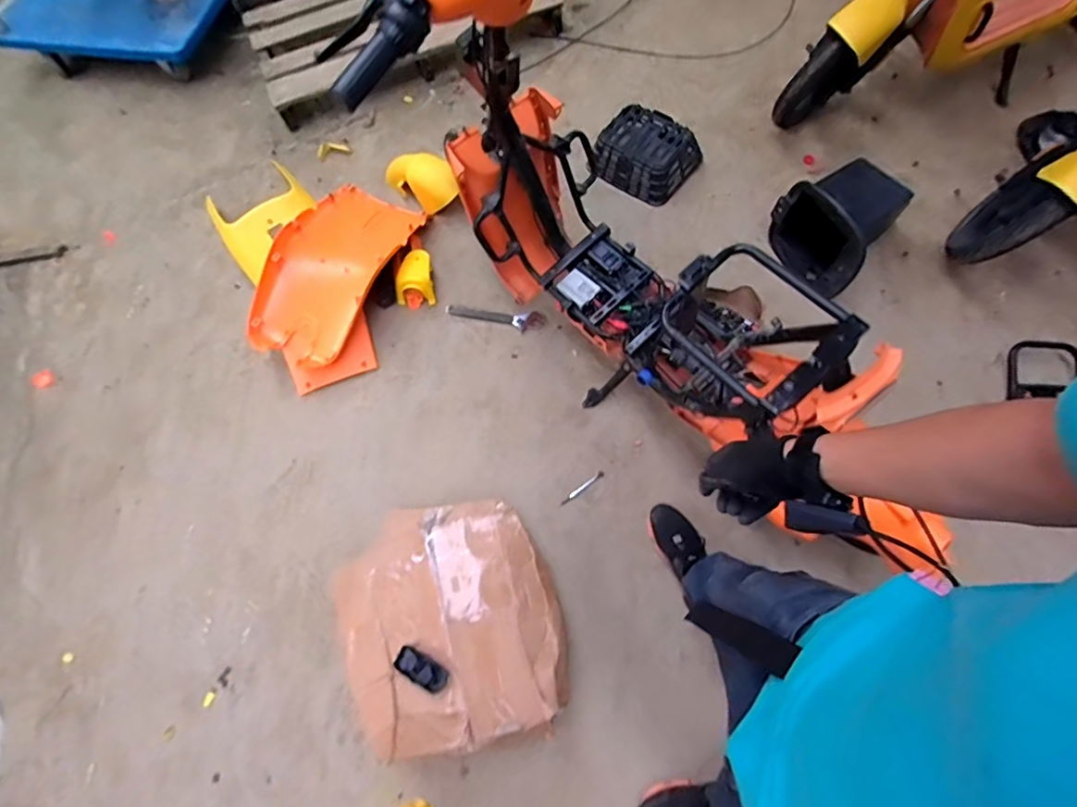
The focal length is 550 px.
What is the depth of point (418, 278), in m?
1.633
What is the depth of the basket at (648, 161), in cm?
177.6
